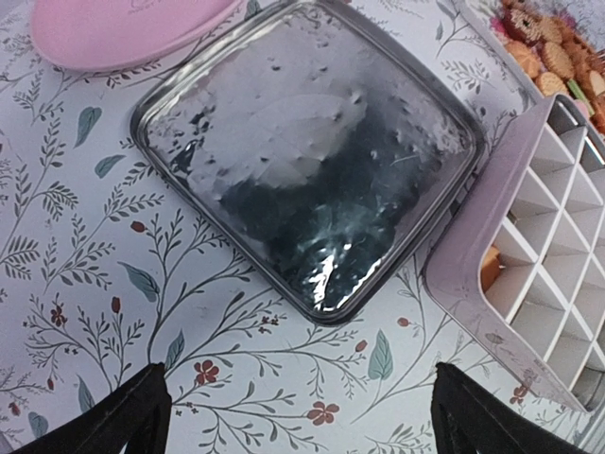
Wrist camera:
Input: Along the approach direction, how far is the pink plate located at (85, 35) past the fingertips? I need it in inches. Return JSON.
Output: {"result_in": 6.6}
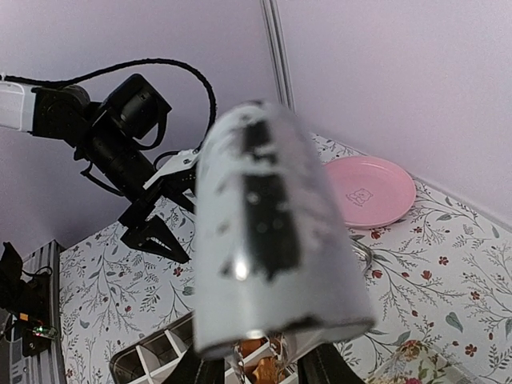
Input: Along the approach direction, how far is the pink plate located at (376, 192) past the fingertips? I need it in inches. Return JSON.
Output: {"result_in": 14.1}
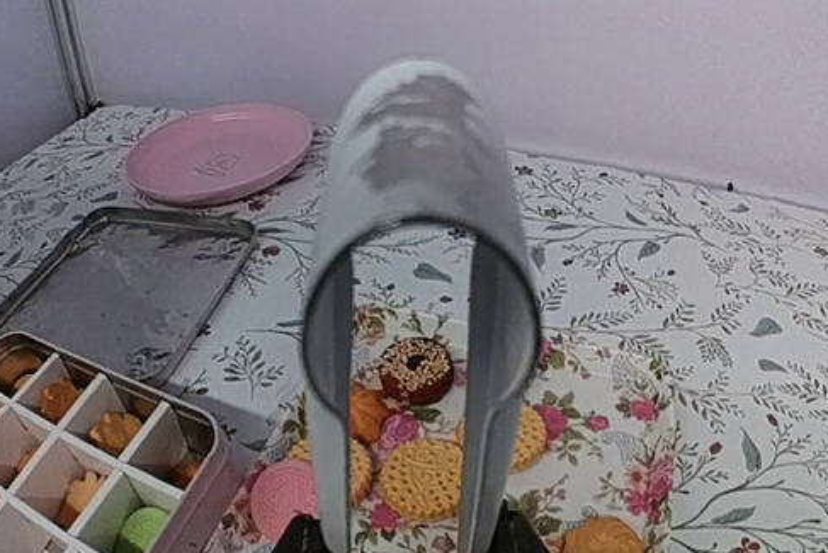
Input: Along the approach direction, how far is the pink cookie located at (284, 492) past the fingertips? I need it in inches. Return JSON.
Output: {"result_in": 4.9}
